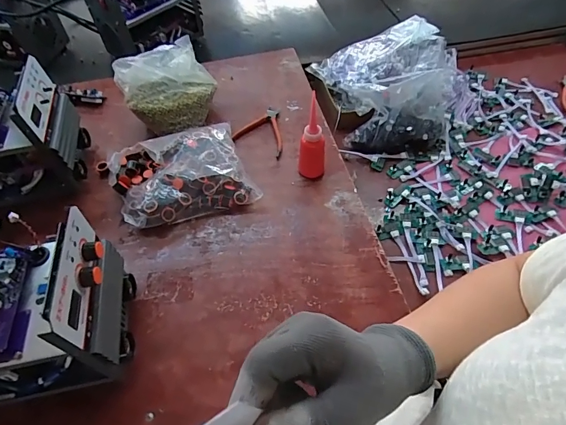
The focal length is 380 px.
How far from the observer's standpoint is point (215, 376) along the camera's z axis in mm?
500

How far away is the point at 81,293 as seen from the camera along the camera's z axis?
41.2 centimetres

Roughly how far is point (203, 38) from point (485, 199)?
34.28 inches

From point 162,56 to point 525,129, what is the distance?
2.653 feet

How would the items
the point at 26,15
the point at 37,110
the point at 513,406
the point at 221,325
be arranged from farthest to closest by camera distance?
1. the point at 26,15
2. the point at 37,110
3. the point at 221,325
4. the point at 513,406

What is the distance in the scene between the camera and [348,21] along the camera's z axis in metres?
1.11

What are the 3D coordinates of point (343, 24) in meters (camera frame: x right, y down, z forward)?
(0.175, -0.547, 1.102)

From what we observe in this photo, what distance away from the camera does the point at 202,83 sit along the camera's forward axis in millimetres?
775

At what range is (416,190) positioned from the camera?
778mm

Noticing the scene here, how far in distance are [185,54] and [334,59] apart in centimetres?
39.9

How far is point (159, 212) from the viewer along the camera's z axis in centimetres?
62.2

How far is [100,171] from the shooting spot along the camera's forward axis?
27.97 inches

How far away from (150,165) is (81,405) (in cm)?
40.2

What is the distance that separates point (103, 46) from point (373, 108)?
782 mm

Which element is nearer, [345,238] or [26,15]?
[345,238]

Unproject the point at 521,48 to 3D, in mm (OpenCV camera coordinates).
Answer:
(685, -469, 1083)

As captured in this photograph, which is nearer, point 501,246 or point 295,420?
point 295,420

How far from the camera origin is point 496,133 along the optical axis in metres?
0.88

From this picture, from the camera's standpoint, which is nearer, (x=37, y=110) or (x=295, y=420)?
(x=295, y=420)

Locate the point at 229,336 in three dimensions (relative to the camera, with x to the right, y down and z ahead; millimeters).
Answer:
(-75, 174, 528)

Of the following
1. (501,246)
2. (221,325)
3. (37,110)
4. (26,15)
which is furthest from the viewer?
(26,15)

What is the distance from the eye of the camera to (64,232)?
16.48 inches

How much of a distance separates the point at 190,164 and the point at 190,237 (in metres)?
0.13
